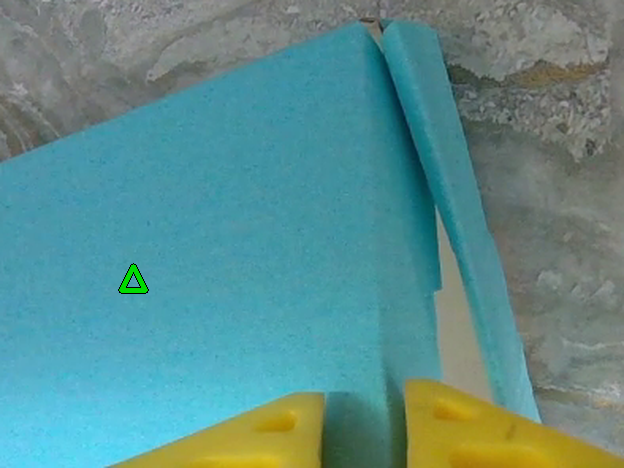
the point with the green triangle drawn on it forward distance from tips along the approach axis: 40 mm
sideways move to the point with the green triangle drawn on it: left by 48 mm
